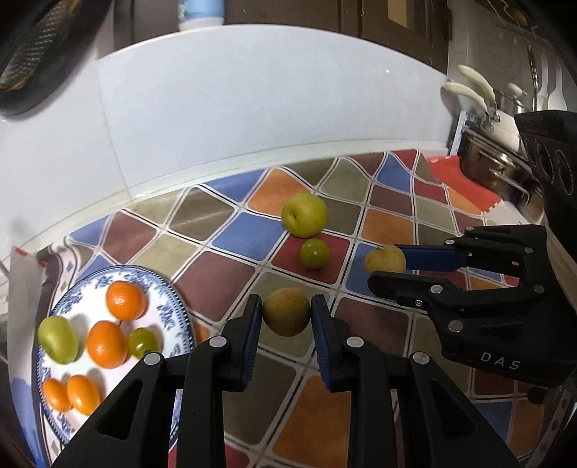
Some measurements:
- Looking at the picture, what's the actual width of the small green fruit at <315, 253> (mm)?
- approximately 29 mm
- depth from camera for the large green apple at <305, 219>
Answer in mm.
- approximately 221 mm
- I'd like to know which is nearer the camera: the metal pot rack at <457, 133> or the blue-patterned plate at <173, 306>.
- the blue-patterned plate
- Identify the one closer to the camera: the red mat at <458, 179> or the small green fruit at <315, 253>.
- the small green fruit
